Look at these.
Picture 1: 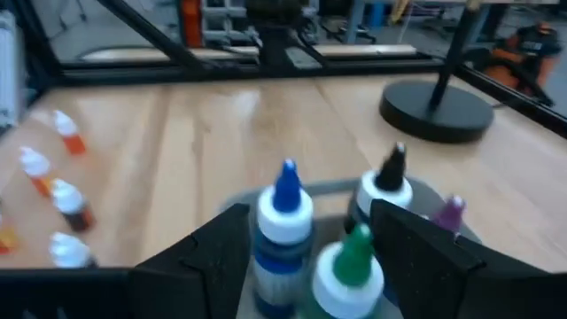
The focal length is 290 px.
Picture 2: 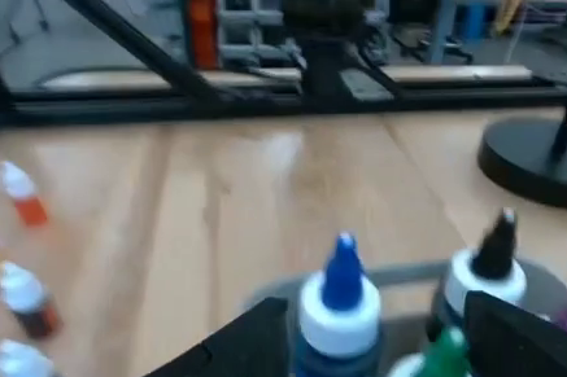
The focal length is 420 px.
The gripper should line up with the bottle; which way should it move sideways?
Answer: left
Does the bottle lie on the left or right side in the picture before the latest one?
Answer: left
